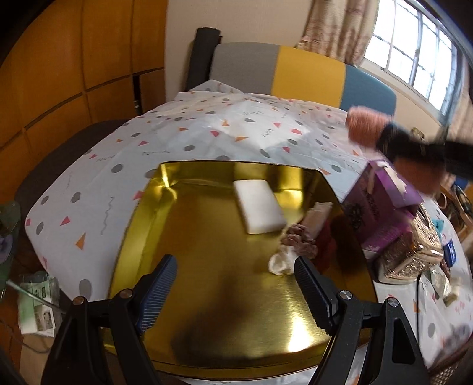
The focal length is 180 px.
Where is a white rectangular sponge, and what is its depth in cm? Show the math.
Position in the image: (260, 209)
Endpoints: (240, 210), (276, 199)
Size in the image = √((276 − 240)² + (210 − 199)²) = 38 px
Physical size ≈ 5.7 cm
Distance = focal length × physical size ÷ size in the image = 180 × 5.7 ÷ 38 = 27.0 cm
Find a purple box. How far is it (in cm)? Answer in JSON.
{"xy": [380, 215], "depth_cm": 17.5}
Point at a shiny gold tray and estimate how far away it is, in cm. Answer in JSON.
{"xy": [230, 320], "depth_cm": 17.1}
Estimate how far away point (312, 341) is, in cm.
15.3
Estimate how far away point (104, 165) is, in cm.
35.5
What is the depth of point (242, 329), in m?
0.16
